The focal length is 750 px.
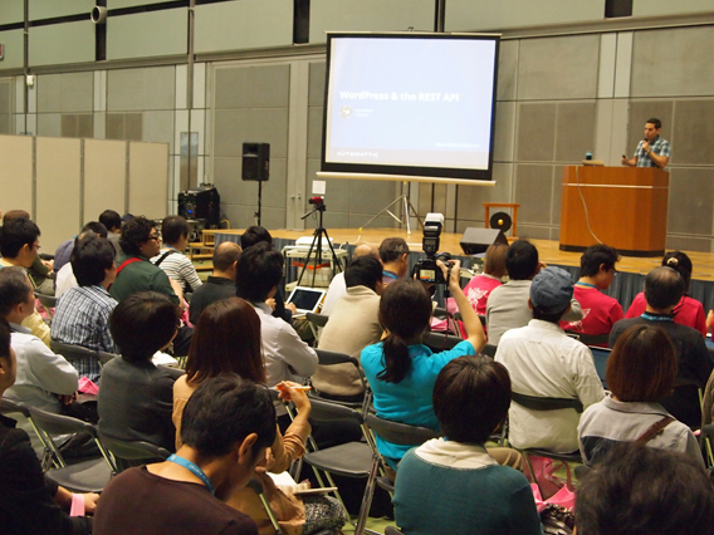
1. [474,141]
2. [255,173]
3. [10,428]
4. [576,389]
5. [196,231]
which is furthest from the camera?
[196,231]

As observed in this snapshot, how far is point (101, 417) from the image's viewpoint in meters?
2.58

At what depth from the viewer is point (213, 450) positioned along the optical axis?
1539 millimetres

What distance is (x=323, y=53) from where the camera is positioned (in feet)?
38.6

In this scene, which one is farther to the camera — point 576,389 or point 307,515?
point 576,389

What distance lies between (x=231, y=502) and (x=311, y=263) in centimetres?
583

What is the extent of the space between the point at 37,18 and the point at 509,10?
10.3 meters

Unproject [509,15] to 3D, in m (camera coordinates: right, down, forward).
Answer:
(2.00, -3.30, 9.90)

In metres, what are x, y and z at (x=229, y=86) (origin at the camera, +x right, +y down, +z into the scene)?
(-2.21, -3.15, 13.03)

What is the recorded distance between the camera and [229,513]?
1.41 m

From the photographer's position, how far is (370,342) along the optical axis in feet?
11.7

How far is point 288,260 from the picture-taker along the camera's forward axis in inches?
326

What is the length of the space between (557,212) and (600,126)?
3.94 feet

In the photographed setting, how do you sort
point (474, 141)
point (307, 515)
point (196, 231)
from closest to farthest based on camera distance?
point (307, 515), point (474, 141), point (196, 231)

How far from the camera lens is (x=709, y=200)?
28.8ft

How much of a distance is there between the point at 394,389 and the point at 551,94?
312 inches

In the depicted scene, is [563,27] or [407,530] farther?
[563,27]

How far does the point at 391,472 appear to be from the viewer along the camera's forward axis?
108 inches

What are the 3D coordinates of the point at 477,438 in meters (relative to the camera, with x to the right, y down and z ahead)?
(0.29, 0.42, 1.86)

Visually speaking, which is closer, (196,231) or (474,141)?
(474,141)

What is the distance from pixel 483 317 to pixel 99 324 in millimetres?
2124

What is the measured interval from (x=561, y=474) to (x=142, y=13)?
1253 centimetres

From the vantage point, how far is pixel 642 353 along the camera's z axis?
2.27 meters
